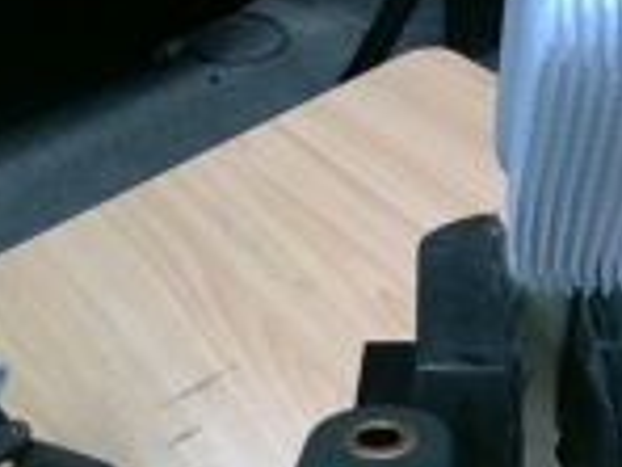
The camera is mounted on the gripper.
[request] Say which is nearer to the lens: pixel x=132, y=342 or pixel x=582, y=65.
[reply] Pixel x=582, y=65.
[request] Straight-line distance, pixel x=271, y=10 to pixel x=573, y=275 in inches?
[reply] 74.2 inches.
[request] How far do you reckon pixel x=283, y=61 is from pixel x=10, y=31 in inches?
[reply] 19.3 inches.
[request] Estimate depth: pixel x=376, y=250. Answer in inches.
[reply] 19.0 inches.
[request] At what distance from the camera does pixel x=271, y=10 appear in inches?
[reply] 75.1 inches.
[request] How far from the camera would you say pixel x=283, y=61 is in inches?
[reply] 69.3 inches.
